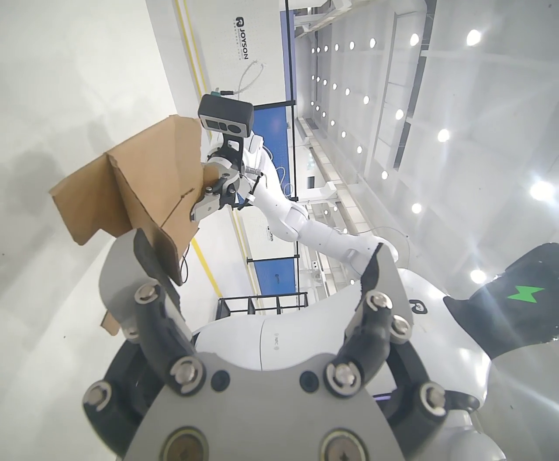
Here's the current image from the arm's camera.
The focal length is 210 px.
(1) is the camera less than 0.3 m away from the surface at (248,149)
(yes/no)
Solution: No.
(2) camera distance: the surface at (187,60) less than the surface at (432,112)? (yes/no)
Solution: Yes.
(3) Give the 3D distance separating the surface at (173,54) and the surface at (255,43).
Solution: 0.95 m.
